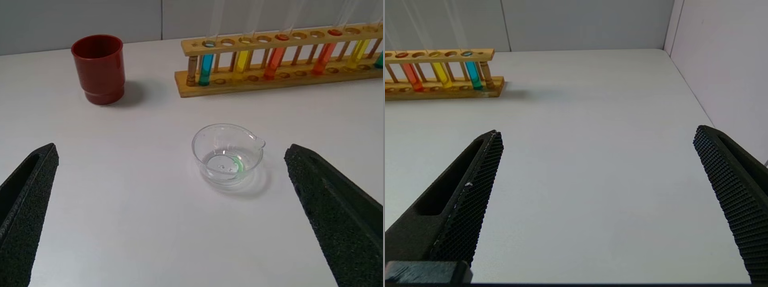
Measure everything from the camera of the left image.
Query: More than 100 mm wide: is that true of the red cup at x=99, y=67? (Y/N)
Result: N
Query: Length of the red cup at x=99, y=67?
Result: 115 mm
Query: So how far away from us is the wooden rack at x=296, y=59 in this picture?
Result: 517 mm
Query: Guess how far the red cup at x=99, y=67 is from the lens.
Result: 446 mm
